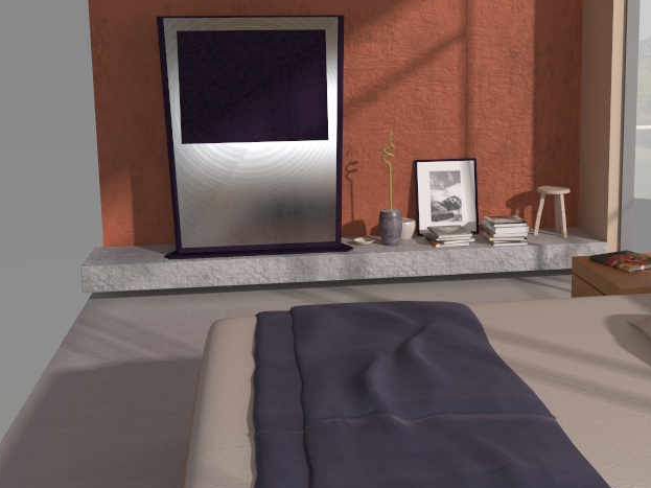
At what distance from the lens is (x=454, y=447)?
250 centimetres

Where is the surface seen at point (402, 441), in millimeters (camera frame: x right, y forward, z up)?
(211, 2543, -536)

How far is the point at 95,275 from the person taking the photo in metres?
6.12

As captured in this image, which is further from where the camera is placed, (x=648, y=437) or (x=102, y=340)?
(x=102, y=340)

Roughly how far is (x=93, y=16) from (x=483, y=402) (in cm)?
454

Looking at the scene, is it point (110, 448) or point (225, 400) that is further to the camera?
point (110, 448)

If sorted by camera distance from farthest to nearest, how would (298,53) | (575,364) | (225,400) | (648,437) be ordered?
(298,53), (575,364), (225,400), (648,437)

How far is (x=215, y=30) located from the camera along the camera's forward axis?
19.8ft

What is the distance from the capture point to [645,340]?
11.2ft

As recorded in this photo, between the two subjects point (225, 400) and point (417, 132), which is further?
point (417, 132)

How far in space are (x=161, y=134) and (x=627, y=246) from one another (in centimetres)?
335

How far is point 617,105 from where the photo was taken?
617 cm

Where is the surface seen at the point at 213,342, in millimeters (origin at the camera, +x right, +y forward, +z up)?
(-420, 3571, -369)

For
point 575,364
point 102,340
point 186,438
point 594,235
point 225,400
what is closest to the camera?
point 225,400

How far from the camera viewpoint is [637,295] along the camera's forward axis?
3.99 metres

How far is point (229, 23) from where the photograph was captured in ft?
19.8

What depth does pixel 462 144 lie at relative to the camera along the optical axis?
6727 mm

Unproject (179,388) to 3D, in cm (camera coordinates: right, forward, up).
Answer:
(-72, 468, -71)

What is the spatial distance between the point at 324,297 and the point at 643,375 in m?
3.34

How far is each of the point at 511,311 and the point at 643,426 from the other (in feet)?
3.89

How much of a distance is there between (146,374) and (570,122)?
144 inches

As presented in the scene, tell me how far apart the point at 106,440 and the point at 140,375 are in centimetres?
79

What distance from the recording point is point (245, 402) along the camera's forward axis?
2957 millimetres
